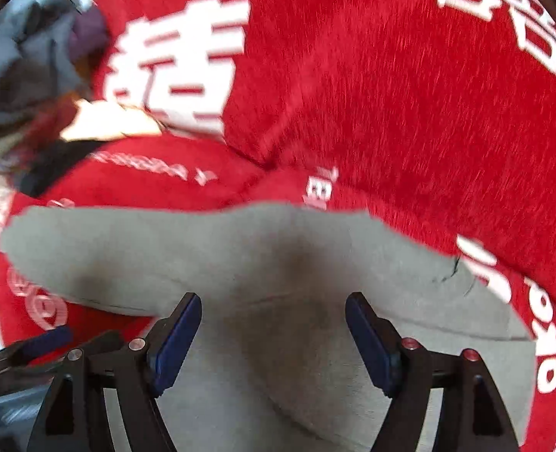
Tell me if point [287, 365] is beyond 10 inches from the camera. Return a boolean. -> False
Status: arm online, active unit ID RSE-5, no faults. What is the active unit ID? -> It is RSE-5.
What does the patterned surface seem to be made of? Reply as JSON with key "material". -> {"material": "fabric"}
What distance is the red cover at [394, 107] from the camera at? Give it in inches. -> 8.1
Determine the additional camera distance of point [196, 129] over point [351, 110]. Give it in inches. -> 4.6
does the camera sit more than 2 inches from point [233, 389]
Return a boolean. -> True
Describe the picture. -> Black gripper fingers hover over a grey piece of clothing spread on a red cloth with white markings, with more blurry items in the upper left corner.
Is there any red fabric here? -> Yes, there is red fabric with white markings.
